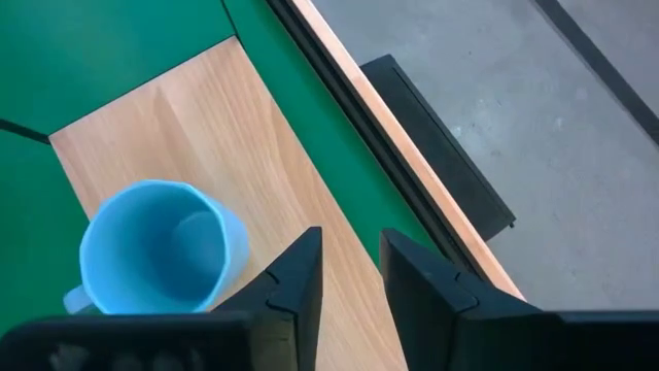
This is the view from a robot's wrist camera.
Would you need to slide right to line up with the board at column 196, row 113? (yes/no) No.
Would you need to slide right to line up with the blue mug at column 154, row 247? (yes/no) No.
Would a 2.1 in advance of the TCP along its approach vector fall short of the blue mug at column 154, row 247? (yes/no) Yes.
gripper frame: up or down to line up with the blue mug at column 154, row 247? Down.
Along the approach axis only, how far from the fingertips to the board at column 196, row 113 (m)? 0.214 m.
